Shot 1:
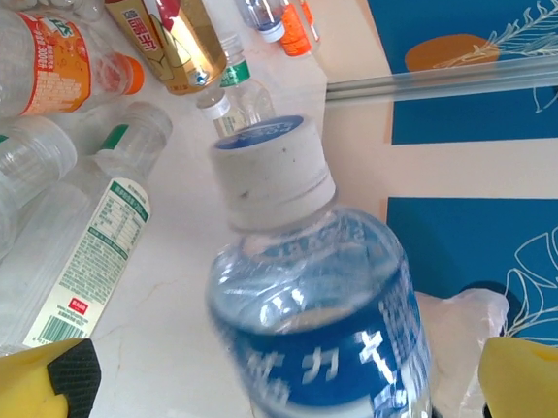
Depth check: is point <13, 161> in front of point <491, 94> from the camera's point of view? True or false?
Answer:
true
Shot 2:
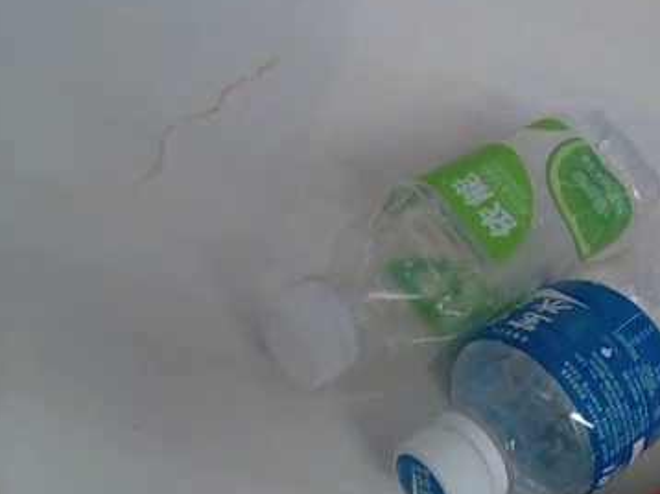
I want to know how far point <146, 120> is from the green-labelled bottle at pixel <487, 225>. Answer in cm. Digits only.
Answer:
14.4
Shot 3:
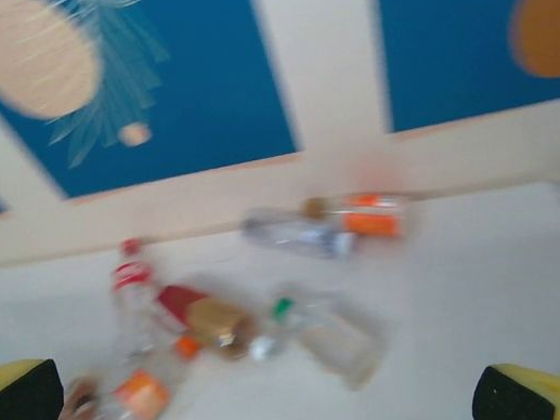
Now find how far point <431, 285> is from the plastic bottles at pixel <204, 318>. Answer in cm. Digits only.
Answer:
29.6
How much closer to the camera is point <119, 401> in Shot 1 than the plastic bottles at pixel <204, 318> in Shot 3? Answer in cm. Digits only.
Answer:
20.5
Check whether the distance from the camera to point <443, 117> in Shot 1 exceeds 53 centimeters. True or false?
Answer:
true
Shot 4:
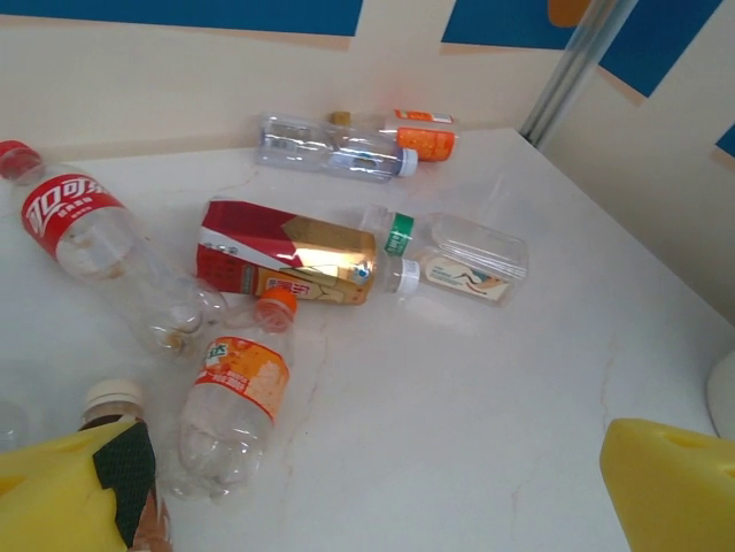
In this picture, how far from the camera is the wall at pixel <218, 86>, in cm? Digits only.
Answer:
45.6
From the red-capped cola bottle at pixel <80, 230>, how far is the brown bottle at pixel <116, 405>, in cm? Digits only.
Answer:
12.9
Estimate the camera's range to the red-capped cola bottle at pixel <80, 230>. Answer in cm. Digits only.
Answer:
31.3
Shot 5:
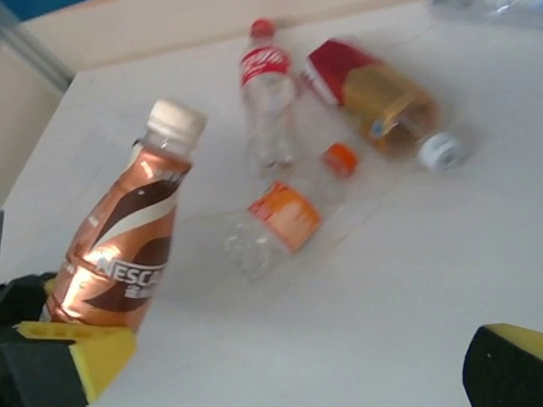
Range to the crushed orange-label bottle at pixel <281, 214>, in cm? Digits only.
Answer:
44.5
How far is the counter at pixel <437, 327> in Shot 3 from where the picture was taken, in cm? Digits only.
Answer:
51.2
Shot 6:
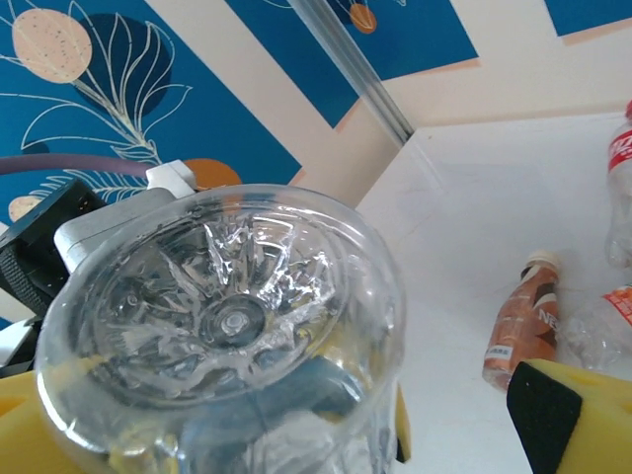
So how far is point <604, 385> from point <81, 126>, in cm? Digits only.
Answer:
71.7
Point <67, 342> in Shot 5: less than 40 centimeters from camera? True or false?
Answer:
true
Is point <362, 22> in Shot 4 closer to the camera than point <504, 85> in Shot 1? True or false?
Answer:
true
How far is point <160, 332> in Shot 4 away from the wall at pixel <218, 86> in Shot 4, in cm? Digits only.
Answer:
28.1
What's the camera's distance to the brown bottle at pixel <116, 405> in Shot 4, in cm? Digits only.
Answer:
26.5
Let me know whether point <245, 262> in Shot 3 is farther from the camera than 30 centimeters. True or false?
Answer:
true
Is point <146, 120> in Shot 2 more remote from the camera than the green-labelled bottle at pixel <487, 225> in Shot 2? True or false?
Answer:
true
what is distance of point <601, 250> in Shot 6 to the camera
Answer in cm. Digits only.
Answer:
42.5
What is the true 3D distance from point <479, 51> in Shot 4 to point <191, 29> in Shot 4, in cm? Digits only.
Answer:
37.1
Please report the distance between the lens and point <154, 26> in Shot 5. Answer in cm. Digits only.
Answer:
73.0
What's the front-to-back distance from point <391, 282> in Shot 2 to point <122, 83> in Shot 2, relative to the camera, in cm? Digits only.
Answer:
7.3
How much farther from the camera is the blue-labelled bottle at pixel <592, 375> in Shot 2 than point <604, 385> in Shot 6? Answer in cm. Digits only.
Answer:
13.4
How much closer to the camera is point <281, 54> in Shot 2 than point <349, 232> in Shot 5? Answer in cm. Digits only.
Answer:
13.5
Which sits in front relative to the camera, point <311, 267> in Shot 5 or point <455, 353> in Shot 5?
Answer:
point <455, 353> in Shot 5
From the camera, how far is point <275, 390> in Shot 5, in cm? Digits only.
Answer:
42.4
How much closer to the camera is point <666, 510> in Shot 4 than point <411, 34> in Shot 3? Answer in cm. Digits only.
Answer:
42.7
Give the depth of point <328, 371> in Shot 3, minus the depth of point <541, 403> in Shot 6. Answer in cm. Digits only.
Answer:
42.6
